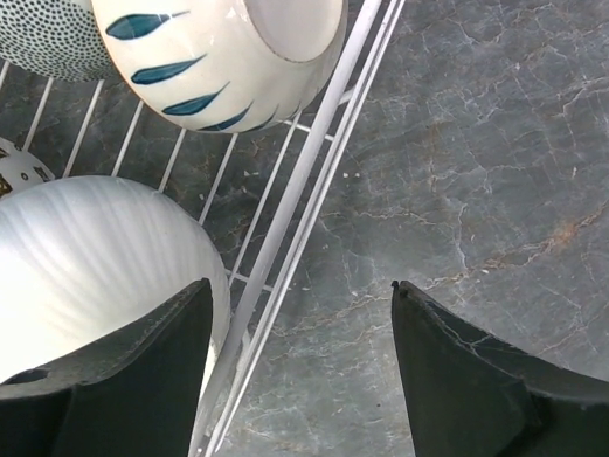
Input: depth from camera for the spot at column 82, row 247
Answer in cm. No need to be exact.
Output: 15 centimeters.
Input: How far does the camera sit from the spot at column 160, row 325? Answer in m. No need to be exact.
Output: 0.10 meters.
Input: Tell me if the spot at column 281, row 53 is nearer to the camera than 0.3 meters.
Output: Yep.
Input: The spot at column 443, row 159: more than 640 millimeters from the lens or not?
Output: Nope.
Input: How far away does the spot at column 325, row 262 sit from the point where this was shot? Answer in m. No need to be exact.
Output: 0.28 meters.
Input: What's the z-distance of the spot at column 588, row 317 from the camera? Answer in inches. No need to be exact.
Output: 11 inches.
